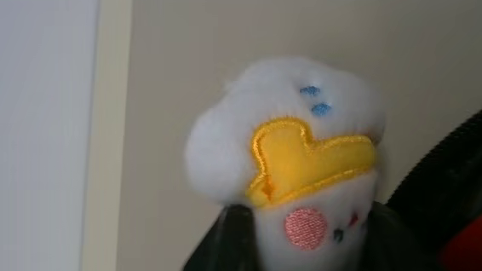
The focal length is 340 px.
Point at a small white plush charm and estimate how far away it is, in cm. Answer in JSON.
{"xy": [284, 148], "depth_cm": 7.7}
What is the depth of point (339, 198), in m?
0.074
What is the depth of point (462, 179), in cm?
8.9
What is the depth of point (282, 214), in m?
0.073
